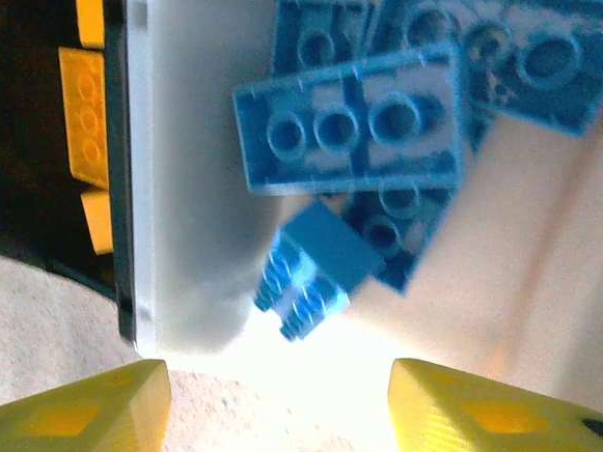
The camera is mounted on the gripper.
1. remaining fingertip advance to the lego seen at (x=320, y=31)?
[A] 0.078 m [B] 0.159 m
A
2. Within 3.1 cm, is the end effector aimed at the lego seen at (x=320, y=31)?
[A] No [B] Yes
A
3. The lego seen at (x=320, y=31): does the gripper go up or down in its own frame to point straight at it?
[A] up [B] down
A
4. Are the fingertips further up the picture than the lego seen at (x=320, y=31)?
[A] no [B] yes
A
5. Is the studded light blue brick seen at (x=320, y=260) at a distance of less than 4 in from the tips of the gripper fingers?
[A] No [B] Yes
B
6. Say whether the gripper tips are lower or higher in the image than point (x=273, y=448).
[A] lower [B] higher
B
